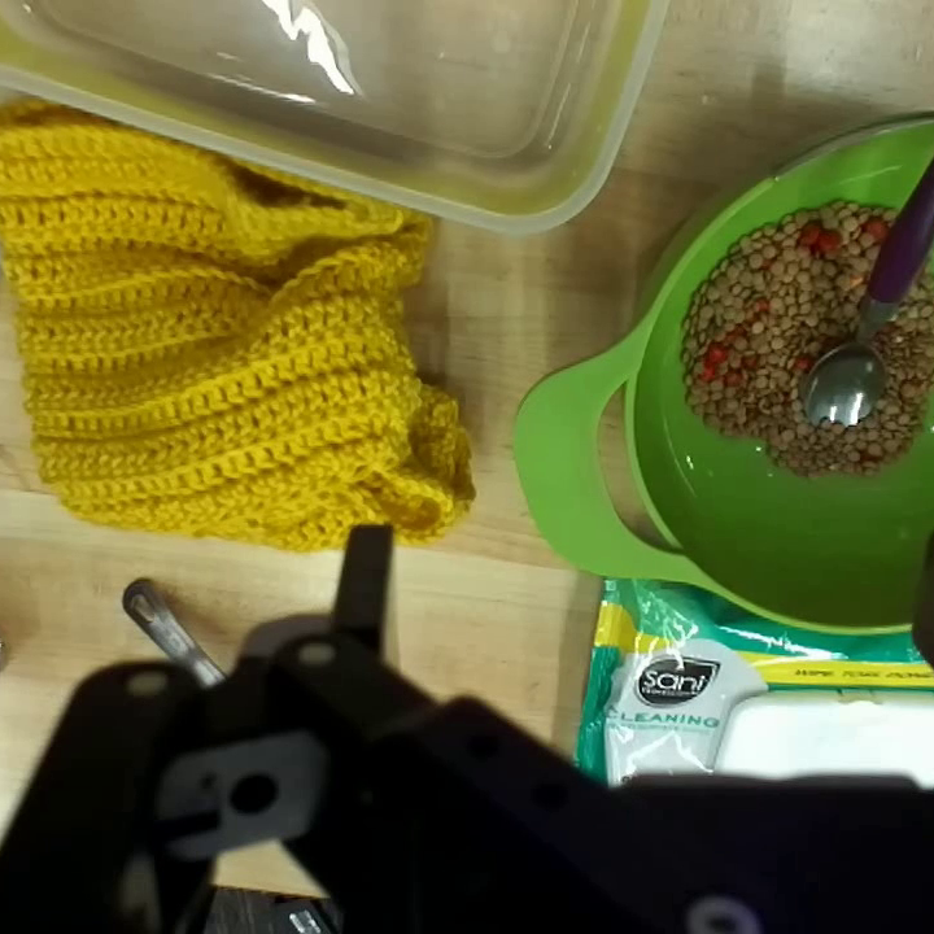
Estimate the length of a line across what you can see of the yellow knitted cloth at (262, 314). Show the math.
Physical size ≈ 15.4 cm
Edges: (23, 357), (401, 290)
Apparent size = √((401 - 23)² + (357 - 290)²) = 384 px
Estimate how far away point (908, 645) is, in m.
0.41
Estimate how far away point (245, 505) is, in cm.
35.5
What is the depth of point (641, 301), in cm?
33.3
